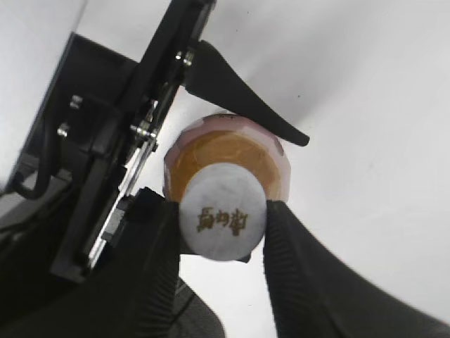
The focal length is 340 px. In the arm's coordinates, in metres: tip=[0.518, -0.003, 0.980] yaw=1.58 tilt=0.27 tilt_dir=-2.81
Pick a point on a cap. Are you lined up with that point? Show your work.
Cap: pixel (223, 220)
Where the gripper would land: (223, 228)
Offset right in the picture ≈ 0.001 m
Offset up in the picture ≈ 0.007 m
Picture right, in the arm's axes = (cos(yaw), sin(yaw)) = (cos(1.58), sin(1.58)) = (-0.009, 1.000)
Picture up, in the arm's axes = (-sin(yaw), cos(yaw)) = (-1.000, -0.009)
Move = offset right · picture right + offset up · picture up = 0.001 · (-0.009, 1.000) + 0.007 · (-1.000, -0.009) = (-0.007, 0.001) m
Goal = tip + move = (0.518, -0.003) + (-0.007, 0.001) = (0.511, -0.002) m
Distance to move = √((-0.007)² + 0.001²) = 0.007 m
Lined up (within 0.02 m)? 0.007 < 0.02, so yes
